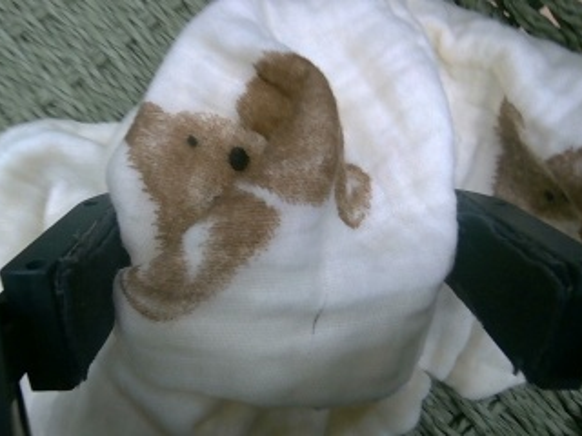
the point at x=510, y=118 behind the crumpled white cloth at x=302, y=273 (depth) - 25 millimetres
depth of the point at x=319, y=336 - 79 millimetres
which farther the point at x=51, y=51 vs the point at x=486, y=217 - the point at x=51, y=51
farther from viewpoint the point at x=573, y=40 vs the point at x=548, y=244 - the point at x=573, y=40
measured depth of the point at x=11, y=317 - 65 millimetres
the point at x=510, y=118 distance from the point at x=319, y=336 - 72 millimetres
